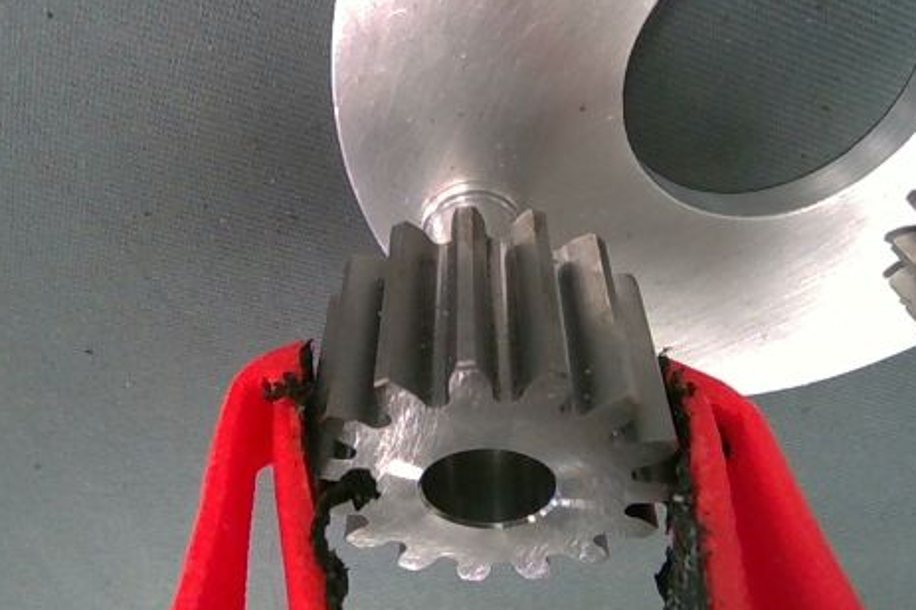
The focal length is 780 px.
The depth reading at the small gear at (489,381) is 0.078 m.
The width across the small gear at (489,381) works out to 0.037 m.
